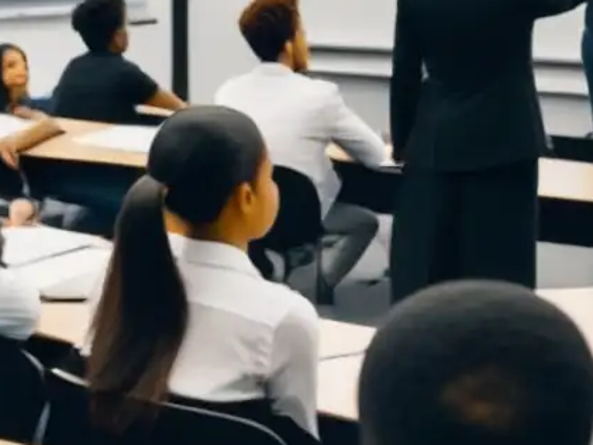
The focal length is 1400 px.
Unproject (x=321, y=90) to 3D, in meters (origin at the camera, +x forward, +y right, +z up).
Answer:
(4.36, 0.08, 0.41)

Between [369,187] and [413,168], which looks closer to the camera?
[413,168]

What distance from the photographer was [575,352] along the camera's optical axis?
0.99 m

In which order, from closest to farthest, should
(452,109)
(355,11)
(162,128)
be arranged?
1. (162,128)
2. (452,109)
3. (355,11)

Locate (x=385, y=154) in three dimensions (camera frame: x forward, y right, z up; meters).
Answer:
(4.49, 0.29, 0.22)

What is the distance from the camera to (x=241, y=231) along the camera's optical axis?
2.24 meters

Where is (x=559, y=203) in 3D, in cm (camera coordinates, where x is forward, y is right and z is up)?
(416, 79, 6)

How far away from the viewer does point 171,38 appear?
27.5 feet

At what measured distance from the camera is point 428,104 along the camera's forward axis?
3.75m

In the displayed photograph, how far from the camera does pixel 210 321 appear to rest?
83.9 inches

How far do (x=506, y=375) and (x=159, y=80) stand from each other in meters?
7.50

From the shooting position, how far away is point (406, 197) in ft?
12.8

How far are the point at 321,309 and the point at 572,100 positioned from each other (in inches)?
108

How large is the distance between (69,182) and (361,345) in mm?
2287

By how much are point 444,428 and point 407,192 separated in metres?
2.97

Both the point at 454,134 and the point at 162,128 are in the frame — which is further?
the point at 454,134

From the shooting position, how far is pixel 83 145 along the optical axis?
188 inches

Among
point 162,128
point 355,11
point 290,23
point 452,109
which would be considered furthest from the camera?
point 355,11

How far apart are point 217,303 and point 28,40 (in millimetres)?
5490

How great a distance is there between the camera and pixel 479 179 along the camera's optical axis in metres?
3.74

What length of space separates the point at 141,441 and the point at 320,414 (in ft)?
1.15

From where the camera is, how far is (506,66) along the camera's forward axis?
11.9 feet
